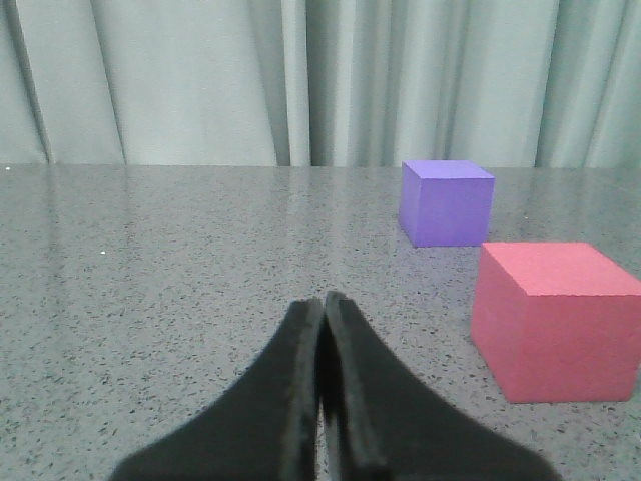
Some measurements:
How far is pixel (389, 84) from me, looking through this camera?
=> 66.1 centimeters
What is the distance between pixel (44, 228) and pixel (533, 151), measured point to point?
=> 59.1 centimeters
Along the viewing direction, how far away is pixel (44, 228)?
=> 43.3 centimeters
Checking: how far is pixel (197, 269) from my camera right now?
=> 36.4 centimeters
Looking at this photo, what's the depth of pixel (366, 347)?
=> 9.2 centimeters
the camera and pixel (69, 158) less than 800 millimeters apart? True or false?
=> true
